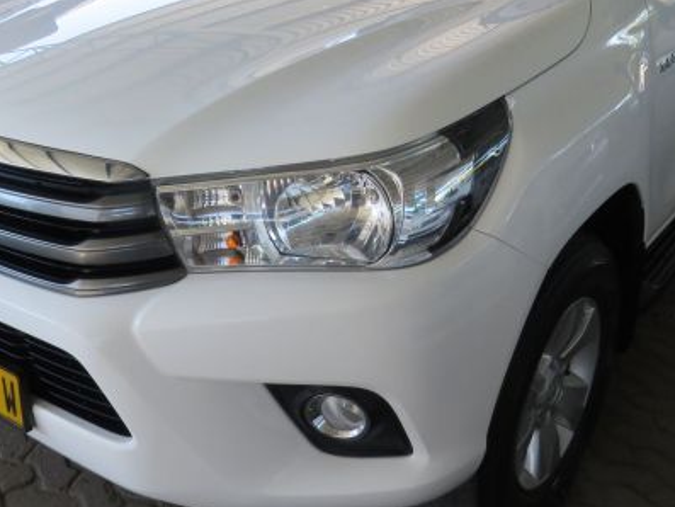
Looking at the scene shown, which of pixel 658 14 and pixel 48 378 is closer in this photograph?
pixel 48 378

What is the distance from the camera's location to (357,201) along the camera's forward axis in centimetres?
171

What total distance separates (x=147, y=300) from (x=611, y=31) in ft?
4.34

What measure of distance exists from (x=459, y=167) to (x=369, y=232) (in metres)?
0.22

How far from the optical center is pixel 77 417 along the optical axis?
1.94 meters

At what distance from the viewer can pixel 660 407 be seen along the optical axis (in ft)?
9.90

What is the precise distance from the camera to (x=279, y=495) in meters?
1.86

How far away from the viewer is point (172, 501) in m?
1.89

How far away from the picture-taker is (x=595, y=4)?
7.27 feet

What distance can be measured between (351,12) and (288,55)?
0.32 m

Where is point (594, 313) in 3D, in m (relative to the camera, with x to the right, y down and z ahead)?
(0.66, 0.15, 2.35)

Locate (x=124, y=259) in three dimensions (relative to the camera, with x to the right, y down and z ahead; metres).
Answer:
(-0.42, 0.01, 1.77)

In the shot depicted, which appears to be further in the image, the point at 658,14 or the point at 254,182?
the point at 658,14

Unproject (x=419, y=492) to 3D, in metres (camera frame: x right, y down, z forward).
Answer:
(0.16, 0.47, 1.83)

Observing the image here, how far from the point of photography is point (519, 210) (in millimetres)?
1821

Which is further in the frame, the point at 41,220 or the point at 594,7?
the point at 594,7

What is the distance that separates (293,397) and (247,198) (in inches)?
15.8

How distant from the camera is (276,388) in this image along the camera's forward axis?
5.85 ft

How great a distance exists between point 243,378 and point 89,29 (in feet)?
3.39

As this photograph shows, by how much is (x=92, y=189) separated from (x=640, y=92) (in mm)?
1419

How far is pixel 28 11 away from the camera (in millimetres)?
2494
